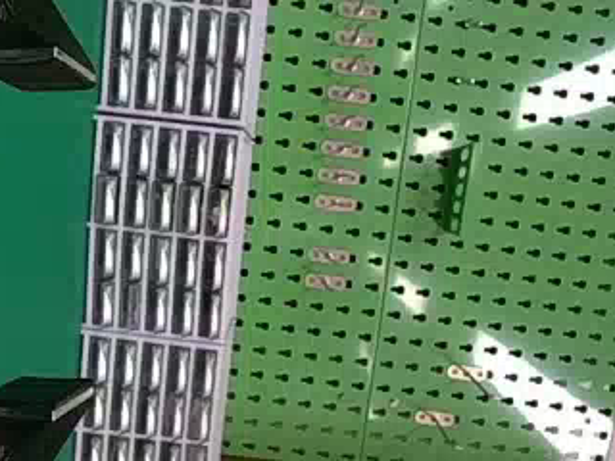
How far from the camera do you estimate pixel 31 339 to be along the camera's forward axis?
50.8 centimetres

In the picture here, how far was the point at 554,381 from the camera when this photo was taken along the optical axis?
2.714 ft

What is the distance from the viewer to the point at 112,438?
64.9 centimetres

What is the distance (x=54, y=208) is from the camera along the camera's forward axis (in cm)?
53.9

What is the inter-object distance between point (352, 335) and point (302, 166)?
33.8cm

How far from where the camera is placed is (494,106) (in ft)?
2.55

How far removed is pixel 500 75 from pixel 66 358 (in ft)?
2.85

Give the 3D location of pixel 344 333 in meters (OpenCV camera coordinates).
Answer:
(0.072, 0.201, 0.813)

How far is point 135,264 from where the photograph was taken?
0.62m

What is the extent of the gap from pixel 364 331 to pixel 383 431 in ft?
0.69

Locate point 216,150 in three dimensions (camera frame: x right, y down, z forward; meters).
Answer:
(-0.136, -0.119, 0.615)

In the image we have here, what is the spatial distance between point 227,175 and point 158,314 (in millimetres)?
240

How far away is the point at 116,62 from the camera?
0.60m

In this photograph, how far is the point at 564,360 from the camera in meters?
0.83

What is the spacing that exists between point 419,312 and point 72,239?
61.5 cm

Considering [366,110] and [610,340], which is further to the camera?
[610,340]

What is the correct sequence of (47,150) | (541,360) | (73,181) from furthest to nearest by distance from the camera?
(541,360)
(73,181)
(47,150)

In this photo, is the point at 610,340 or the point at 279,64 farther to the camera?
the point at 610,340

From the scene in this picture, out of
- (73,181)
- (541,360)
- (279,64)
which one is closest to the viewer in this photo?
(73,181)

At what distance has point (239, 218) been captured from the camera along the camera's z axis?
0.70 metres

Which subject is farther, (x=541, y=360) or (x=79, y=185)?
(x=541, y=360)

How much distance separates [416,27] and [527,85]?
0.23 meters

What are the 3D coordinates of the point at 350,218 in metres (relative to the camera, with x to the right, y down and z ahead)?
(0.080, -0.023, 0.785)
